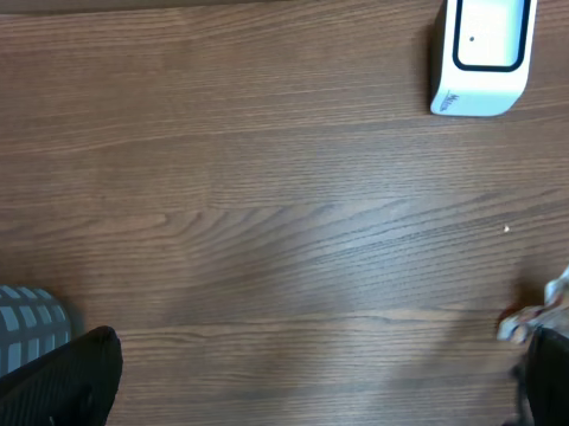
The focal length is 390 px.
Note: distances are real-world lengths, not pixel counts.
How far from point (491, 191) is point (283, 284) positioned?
254mm

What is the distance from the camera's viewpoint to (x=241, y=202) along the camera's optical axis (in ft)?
1.429

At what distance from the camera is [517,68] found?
36.6cm

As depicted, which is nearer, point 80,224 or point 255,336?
point 255,336

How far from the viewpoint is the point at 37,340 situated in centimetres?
33.6

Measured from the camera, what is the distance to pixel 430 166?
0.424 meters

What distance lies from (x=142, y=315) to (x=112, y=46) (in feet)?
1.045

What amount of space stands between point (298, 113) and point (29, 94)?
0.318 metres

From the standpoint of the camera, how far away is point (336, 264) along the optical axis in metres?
0.417

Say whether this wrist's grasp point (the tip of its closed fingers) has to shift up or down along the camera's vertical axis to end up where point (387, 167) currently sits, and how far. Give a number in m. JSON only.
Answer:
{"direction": "up", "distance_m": 0.086}

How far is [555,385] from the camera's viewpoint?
0.075 m

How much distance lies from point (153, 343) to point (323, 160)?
270mm

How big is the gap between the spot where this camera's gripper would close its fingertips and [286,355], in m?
0.333

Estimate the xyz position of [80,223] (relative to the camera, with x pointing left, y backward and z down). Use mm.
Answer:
(226, -448, 11)

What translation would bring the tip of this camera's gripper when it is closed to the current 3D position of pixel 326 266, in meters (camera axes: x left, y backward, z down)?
(-0.039, -0.322, 0.024)

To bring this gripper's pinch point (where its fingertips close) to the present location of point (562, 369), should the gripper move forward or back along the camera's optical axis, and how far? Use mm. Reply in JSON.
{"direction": "back", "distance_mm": 22}

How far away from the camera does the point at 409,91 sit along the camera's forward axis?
43.9cm

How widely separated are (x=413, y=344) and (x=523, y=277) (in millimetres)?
142

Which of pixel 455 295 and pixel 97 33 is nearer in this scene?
pixel 455 295

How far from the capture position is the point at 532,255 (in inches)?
15.73

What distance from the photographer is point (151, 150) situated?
17.86 inches

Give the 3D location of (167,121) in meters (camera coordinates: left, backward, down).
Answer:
(0.134, -0.458, -0.106)

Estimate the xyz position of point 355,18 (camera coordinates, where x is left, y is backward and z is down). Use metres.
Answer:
(-0.086, -0.458, -0.236)

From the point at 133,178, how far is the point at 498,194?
41.2cm
